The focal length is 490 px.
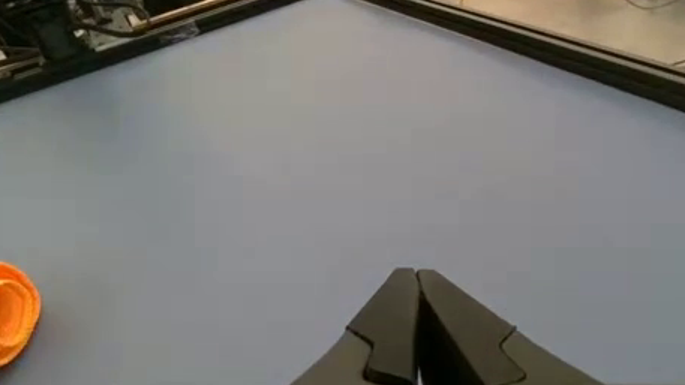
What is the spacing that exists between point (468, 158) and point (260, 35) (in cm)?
37.7

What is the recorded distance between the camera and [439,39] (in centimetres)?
48.6

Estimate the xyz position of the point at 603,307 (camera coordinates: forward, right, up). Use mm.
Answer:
(206, 114, -51)

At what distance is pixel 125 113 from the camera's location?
48.6 cm

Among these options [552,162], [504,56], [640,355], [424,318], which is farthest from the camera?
[504,56]

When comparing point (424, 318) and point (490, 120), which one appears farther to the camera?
point (490, 120)

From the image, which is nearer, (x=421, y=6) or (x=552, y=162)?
(x=552, y=162)

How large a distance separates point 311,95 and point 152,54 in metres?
0.29

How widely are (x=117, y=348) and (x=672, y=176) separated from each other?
311 millimetres

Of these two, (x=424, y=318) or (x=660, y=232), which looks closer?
(x=424, y=318)

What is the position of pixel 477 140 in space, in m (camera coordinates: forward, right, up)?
(0.331, 0.093, 0.036)

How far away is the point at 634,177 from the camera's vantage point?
26.8 cm

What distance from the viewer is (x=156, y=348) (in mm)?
239

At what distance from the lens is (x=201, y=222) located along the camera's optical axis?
31.8 centimetres

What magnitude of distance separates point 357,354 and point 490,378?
0.059ft

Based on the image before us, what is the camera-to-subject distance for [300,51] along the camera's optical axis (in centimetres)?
52.9

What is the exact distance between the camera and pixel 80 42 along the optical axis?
603 mm

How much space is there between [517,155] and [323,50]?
28.1cm

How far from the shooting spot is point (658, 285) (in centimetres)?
21.0

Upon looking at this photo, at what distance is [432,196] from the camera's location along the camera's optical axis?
29.0 cm

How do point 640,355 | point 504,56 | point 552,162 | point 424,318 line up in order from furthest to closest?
point 504,56 > point 552,162 > point 640,355 > point 424,318

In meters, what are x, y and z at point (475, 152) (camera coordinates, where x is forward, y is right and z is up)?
(0.319, 0.089, 0.027)

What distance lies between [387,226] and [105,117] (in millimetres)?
346
